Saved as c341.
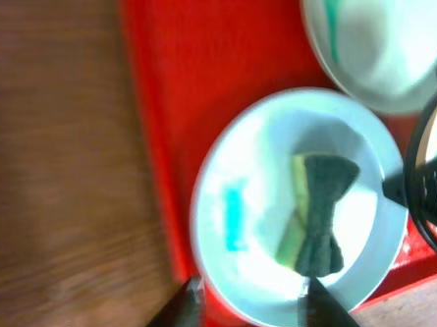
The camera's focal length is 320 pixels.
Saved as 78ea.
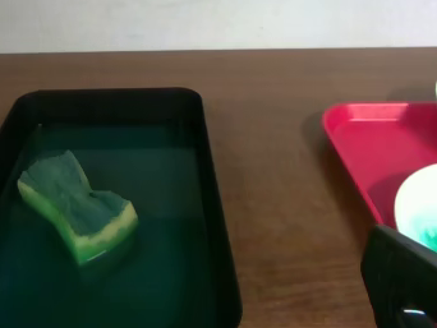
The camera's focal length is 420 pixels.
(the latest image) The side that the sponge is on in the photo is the left.
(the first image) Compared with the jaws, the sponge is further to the right in the image.
